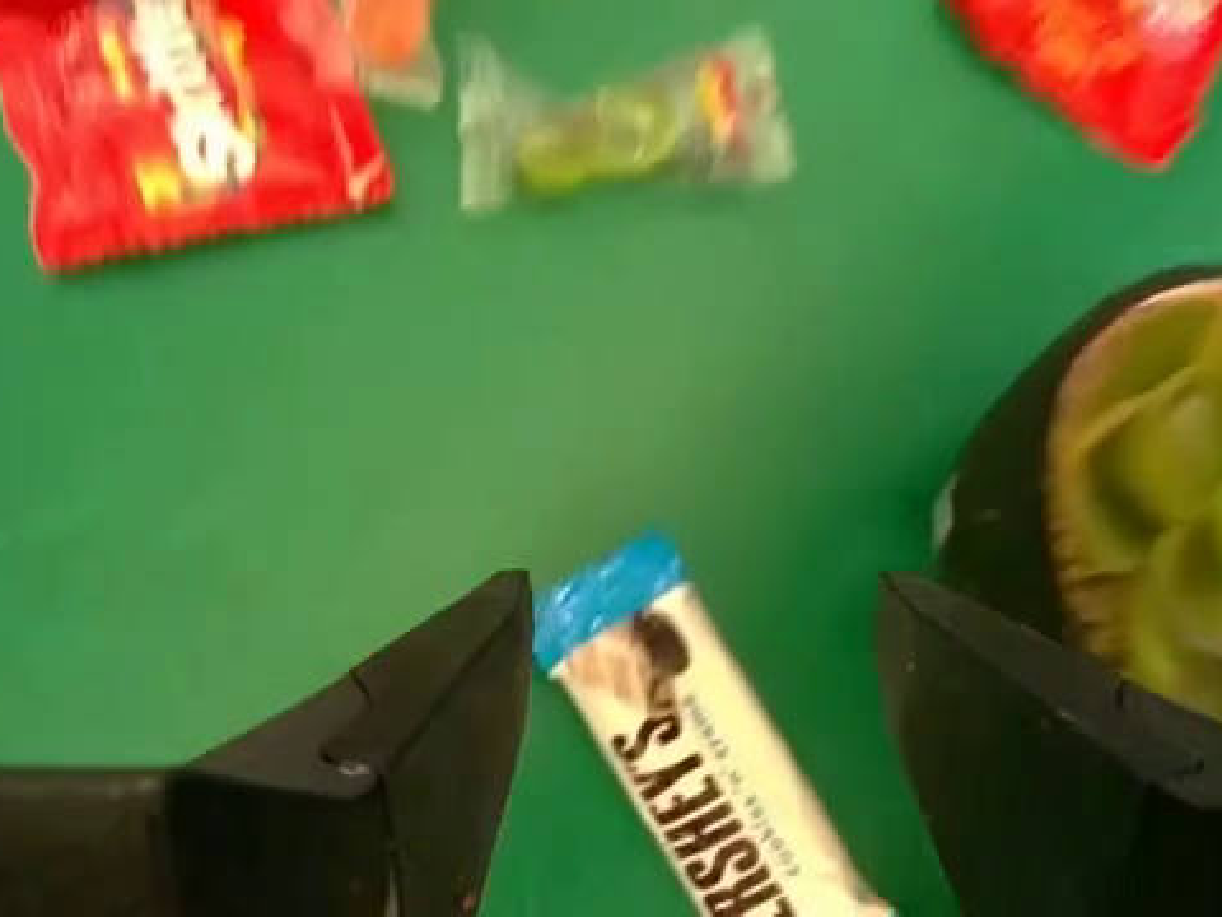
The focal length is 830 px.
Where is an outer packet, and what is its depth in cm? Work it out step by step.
Location: (630, 648)
Endpoints: (634, 803), (767, 724)
Size in pixels = √((767 - 634)² + (803 - 724)²) = 155 px
Physical size ≈ 2.9 cm
Distance from the camera = focal length × physical size / size in pixels = 830 × 2.9 / 155 = 15.5 cm
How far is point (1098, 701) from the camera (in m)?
0.066
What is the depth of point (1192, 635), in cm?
11.4
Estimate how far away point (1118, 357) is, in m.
0.120
